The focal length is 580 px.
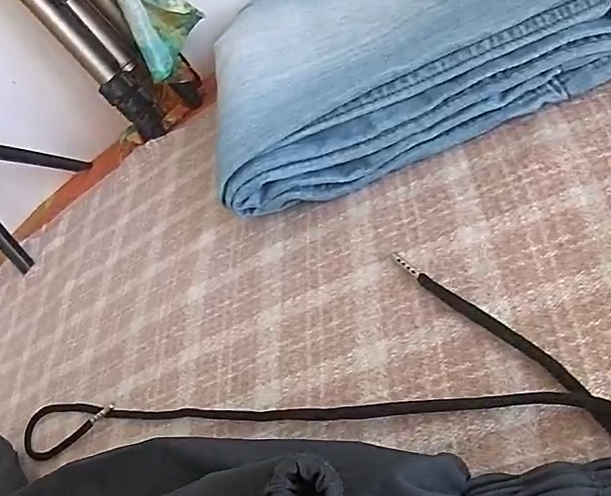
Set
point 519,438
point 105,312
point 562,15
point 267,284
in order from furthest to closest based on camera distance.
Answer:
point 105,312
point 267,284
point 562,15
point 519,438

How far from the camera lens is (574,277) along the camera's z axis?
183mm

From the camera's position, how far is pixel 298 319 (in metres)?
0.24

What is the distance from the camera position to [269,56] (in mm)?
329

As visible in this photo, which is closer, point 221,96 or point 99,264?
point 221,96

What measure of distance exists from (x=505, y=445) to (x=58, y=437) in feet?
0.85

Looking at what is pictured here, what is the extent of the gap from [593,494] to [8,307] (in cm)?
50.1

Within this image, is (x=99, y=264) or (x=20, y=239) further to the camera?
(x=20, y=239)

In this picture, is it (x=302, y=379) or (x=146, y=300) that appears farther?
(x=146, y=300)

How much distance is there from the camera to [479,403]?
171mm

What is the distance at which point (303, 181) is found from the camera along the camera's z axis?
0.892 feet

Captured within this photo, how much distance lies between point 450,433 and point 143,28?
0.37 m

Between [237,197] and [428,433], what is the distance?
5.97 inches

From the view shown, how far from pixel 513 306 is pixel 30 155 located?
50.2 centimetres

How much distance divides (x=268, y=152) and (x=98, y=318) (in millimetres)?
167

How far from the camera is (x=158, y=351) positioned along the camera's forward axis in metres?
0.29

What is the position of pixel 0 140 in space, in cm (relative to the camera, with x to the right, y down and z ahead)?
(-31.7, -13.5, 54.6)

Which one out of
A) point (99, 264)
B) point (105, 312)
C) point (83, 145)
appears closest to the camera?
point (105, 312)

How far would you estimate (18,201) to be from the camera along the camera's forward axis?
23.95 inches

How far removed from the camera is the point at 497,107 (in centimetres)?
24.4

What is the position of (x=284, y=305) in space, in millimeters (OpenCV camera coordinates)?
(-9, 25, 254)

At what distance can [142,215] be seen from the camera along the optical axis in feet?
1.32

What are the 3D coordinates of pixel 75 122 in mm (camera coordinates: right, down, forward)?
(-228, -139, 543)
